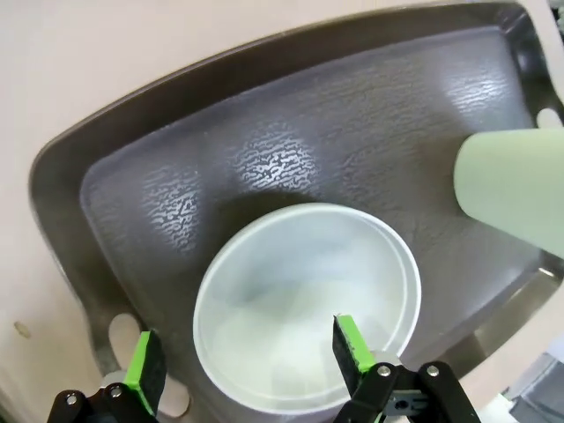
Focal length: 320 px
Operator: I'd like the distance from the camera to the surface at (427, 127).
Robot: 7.7 inches
Operator: For this image, determine the depth of the surface at (263, 156).
Robot: 7.0 inches
Operator: Which is further into the scene, the surface at (461, 161) or the surface at (244, 66)?
Robot: the surface at (461, 161)
Operator: Depth reading at the surface at (195, 114)?
Robot: 6.5 inches
Operator: Depth of the surface at (152, 31) from the viewer?
Robot: 6.0 inches
Operator: From where this photo was taken, how far away is the surface at (96, 374)?
Robot: 7.4 inches
Operator: What is the true 3D distance from the surface at (461, 161) to the surface at (427, 127)?
Robot: 1.5 inches
